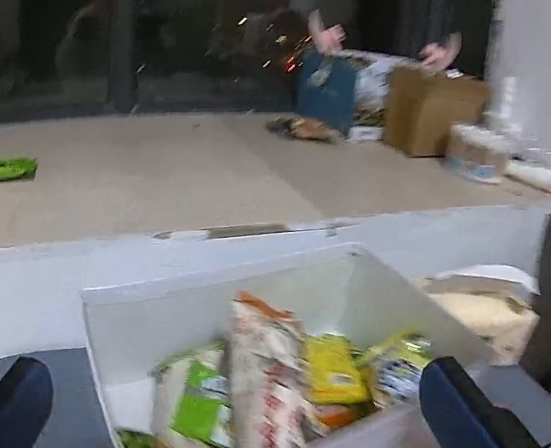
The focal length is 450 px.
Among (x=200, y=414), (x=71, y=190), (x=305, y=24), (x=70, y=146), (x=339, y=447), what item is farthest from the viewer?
(x=305, y=24)

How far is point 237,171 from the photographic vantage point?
24.26 inches

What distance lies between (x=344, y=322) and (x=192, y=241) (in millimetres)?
199

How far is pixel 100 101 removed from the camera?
0.872m

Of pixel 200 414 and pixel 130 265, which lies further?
pixel 130 265

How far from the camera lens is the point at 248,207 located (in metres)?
0.510

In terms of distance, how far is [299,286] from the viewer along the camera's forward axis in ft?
1.505

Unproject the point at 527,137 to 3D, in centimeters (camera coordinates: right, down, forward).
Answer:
(51.7, -17.6, 79.9)

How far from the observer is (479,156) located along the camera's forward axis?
690 mm

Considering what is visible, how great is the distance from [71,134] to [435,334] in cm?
66.7

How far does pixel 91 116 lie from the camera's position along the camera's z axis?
857 millimetres

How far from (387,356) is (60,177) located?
0.454 metres

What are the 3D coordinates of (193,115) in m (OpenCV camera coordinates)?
(-0.169, -0.228, 0.906)

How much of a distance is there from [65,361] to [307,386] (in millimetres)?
268

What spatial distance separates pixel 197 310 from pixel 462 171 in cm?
53.1

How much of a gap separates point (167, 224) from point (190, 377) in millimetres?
165

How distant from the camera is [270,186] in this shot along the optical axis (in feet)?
1.891

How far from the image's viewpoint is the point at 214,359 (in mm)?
391

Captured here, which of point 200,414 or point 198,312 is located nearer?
point 200,414

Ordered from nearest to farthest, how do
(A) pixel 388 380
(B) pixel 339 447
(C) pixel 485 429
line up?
(C) pixel 485 429 → (B) pixel 339 447 → (A) pixel 388 380

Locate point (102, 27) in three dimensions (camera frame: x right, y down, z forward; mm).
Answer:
(-347, -405, 803)

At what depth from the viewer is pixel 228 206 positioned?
510 millimetres

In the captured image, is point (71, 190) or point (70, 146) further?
point (70, 146)
